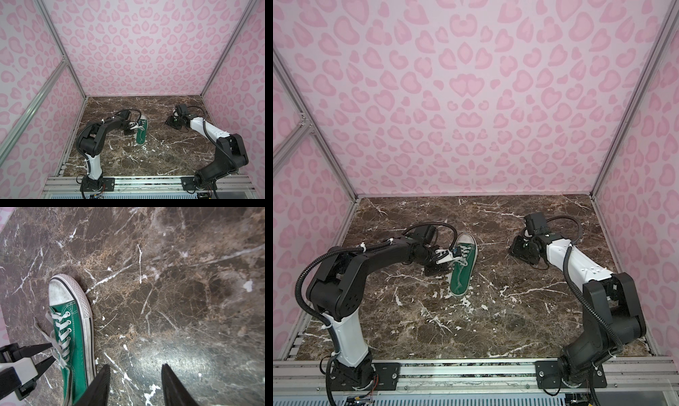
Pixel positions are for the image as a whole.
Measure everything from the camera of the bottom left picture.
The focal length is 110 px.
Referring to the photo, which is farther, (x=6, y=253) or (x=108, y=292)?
(x=6, y=253)

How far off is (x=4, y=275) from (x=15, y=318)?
16.0cm

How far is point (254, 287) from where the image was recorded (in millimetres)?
115

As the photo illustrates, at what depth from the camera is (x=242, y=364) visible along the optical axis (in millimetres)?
128

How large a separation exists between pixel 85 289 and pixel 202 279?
0.213 metres

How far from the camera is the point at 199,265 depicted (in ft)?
0.449

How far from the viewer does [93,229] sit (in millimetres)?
209

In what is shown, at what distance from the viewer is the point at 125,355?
21.0cm

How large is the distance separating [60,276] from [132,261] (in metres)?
0.146

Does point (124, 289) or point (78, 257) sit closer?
point (124, 289)

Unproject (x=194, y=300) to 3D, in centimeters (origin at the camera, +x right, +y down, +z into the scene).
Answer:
(8.1, -0.8, 14.4)

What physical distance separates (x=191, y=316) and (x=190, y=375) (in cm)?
8.1

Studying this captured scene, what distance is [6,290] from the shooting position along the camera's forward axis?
45.9 cm

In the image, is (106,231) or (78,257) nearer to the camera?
(106,231)

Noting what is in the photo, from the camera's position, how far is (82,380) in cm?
23.4

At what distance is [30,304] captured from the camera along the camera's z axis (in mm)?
374

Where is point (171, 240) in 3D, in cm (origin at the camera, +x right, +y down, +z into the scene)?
(5.3, -8.3, 14.8)

